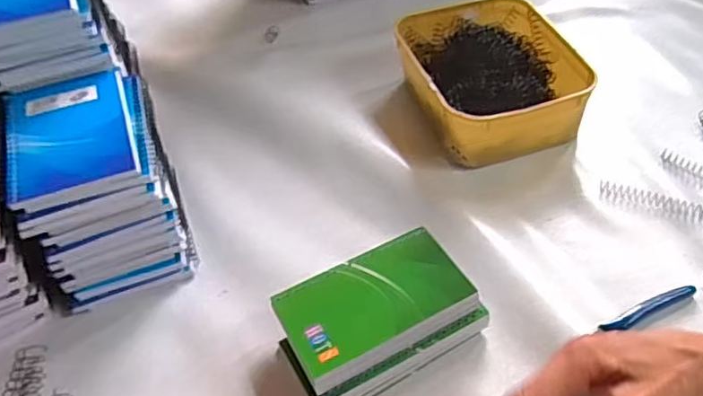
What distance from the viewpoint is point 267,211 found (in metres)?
0.586

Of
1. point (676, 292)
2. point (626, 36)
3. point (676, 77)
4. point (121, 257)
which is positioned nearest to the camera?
point (676, 292)

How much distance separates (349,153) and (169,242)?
0.629 feet

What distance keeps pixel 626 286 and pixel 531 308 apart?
0.273 ft

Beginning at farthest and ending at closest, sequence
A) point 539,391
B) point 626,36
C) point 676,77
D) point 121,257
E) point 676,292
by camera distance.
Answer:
point 626,36, point 676,77, point 121,257, point 676,292, point 539,391

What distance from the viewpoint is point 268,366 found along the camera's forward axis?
46.9 cm

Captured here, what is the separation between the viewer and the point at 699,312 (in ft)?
1.477

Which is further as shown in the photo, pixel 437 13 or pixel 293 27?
pixel 293 27

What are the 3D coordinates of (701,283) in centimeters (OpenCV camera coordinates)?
(28.5, 7.0, 46.4)

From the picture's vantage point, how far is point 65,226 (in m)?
0.476

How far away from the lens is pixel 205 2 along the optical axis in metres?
0.867

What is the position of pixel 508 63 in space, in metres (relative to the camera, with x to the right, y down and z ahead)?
(0.157, -0.134, 0.599)

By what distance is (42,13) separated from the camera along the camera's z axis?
1.718ft

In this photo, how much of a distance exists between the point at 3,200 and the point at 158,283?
0.411 feet

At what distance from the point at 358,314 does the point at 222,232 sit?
0.182m

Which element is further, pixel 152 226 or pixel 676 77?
pixel 676 77

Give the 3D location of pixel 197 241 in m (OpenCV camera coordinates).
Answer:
(-0.129, 0.037, 0.566)

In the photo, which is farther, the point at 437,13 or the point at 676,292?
the point at 437,13

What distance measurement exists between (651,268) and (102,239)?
431 millimetres

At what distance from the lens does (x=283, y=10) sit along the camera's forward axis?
837mm

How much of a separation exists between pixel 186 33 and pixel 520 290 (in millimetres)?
539

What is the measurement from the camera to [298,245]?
0.555 metres

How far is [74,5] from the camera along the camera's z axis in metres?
0.523
